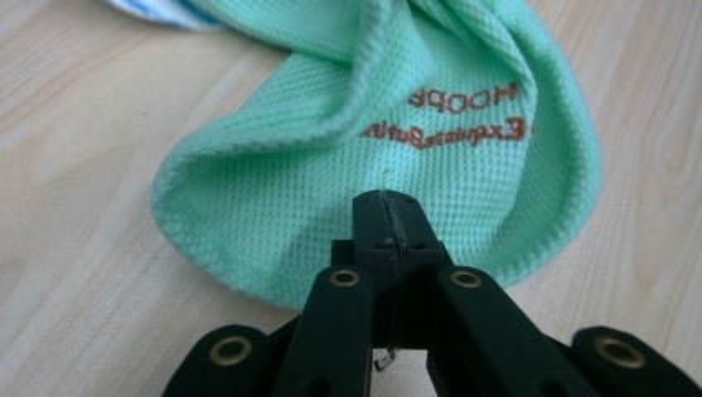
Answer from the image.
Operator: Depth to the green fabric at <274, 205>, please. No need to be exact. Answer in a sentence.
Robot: The estimated depth of the green fabric at <274, 205> from the camera is 9 cm.
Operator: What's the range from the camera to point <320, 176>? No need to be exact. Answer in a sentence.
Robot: The distance between the lens and point <320, 176> is 10 cm.
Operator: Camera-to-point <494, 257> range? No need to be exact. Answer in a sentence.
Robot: From where the picture was taken, point <494, 257> is about 10 cm away.
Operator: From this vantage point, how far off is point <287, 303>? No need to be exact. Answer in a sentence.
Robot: Seen from the camera, point <287, 303> lies at a depth of 9 cm.
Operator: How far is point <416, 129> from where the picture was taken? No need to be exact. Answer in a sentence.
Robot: Seen from the camera, point <416, 129> lies at a depth of 11 cm.
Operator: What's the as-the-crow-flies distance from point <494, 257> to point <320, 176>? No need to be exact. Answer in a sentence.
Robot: The estimated distance from point <320, 176> to point <494, 257> is 5 cm.
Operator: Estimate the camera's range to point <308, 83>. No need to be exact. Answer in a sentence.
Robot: The camera is separated from point <308, 83> by 11 cm.
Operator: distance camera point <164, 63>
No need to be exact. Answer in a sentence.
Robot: Point <164, 63> is at a depth of 12 cm.
